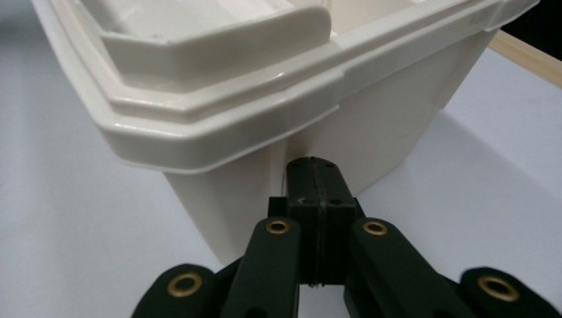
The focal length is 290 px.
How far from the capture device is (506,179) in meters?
0.206

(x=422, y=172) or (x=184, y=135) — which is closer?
(x=184, y=135)

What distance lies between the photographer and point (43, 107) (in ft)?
0.811

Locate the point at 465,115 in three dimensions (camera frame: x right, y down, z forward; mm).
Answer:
(158, -36, 243)

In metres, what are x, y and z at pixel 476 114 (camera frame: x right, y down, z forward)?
(0.168, -0.038, 0.245)

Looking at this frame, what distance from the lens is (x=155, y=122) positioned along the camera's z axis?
0.062 metres

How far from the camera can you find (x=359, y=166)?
173mm

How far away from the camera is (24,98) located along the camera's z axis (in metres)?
0.254

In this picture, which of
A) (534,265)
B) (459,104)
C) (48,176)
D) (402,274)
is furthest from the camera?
(459,104)

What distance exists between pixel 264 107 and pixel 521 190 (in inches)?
8.68

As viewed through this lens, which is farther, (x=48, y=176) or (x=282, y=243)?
(x=48, y=176)

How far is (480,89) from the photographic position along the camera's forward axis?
0.864 ft

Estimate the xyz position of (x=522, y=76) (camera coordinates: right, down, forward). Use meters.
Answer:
(0.233, -0.079, 0.275)

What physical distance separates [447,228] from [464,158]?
6.5 centimetres

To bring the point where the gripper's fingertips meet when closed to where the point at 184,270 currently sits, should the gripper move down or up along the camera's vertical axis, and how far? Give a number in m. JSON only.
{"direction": "down", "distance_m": 0.018}

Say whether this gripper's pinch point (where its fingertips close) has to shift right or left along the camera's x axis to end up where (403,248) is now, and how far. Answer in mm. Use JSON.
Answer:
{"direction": "right", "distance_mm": 20}

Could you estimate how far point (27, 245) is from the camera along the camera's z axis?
0.576 ft

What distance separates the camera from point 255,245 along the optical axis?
68mm

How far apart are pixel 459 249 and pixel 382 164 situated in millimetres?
68

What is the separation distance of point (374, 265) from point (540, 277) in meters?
0.174

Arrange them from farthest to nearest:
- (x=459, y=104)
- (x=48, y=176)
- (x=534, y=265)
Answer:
(x=459, y=104) > (x=48, y=176) > (x=534, y=265)

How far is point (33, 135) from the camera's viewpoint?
0.228 meters

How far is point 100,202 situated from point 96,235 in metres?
0.024

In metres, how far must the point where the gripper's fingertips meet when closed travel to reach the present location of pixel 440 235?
0.122

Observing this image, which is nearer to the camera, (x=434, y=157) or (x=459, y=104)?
(x=434, y=157)

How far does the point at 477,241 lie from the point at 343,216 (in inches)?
5.90

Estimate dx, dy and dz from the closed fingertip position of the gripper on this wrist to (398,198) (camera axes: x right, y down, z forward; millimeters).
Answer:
(72, 20, 84)
